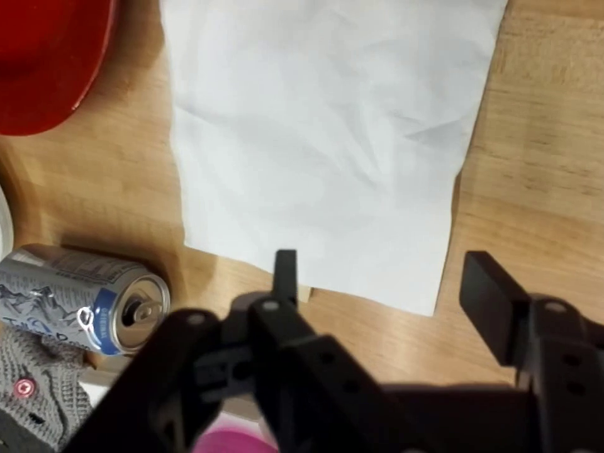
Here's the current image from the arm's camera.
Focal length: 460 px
<question>From this vantage point, how far off is the white napkin @ 316,139 in cm?</question>
<answer>23.7</answer>
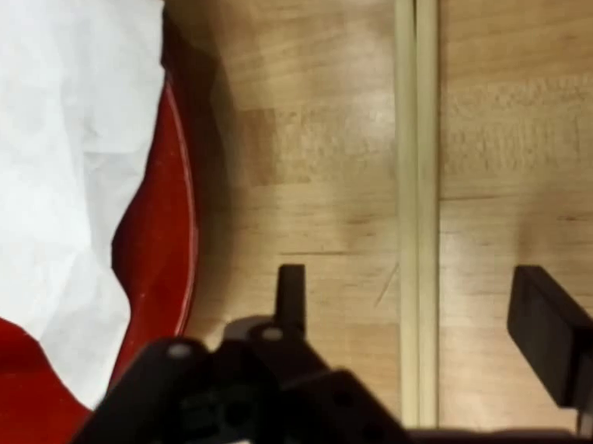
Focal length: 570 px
<question>From this vantage point, how far off is the red plate @ 160,267 in cm?</question>
<answer>20.0</answer>
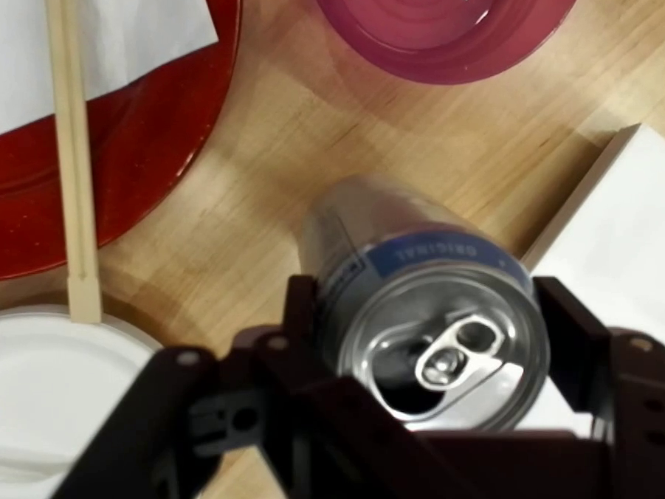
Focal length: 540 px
<question>From this vantage point, how far off is the point at 618,100 in cm?</question>
<answer>27.8</answer>
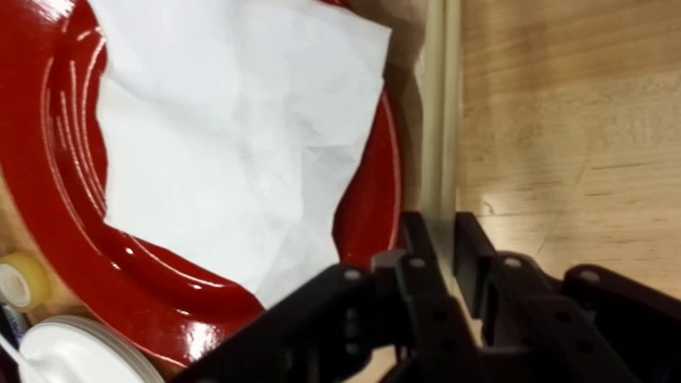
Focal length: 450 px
<question>From this vantage point, how far off is the red plate @ 15,127 in cm?</question>
<answer>27.2</answer>
